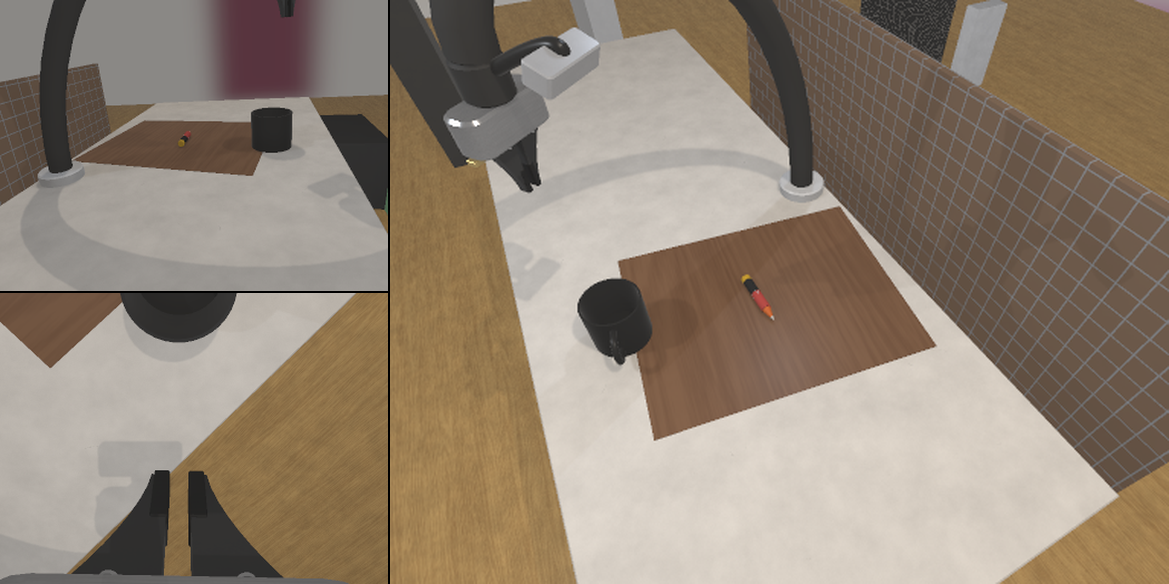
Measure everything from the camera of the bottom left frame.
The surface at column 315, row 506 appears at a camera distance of 1639 mm.
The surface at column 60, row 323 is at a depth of 416 mm.
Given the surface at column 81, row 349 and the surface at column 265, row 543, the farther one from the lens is the surface at column 265, row 543.
